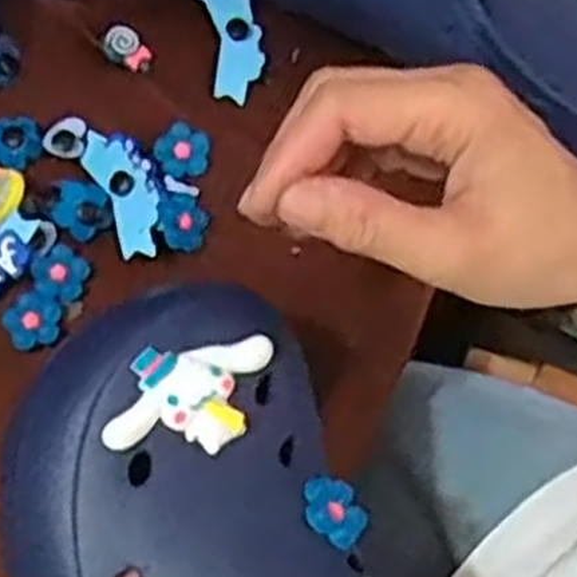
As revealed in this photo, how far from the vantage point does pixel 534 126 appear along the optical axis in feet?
1.097

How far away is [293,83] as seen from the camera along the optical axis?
49.1 centimetres

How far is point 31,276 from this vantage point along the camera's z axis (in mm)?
444

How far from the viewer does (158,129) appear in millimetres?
484

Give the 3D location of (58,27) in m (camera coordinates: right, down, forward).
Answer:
(-0.111, -0.126, 0.506)

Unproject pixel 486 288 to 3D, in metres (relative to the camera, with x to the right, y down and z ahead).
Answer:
(0.063, 0.000, 0.336)

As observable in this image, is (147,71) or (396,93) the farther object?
(147,71)

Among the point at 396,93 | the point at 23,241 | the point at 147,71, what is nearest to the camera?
the point at 396,93

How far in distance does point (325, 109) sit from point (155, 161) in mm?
155

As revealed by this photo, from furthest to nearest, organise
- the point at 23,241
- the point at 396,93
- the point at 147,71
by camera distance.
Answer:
the point at 147,71
the point at 23,241
the point at 396,93

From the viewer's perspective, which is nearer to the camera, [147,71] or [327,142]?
[327,142]

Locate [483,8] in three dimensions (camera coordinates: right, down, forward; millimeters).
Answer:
(79, -113, 439)

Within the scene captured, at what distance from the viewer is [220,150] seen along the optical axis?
47.4 cm

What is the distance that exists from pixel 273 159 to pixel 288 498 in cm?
11.1

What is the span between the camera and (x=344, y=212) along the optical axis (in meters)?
0.328

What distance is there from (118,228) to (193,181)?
4.3 centimetres

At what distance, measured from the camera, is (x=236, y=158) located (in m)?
0.473

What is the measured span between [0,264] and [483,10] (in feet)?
0.745

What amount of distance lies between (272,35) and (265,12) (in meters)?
0.011

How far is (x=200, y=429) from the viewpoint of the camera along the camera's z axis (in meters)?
0.336

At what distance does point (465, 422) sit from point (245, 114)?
0.641 feet

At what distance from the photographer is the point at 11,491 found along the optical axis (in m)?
0.354

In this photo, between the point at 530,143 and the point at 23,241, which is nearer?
the point at 530,143
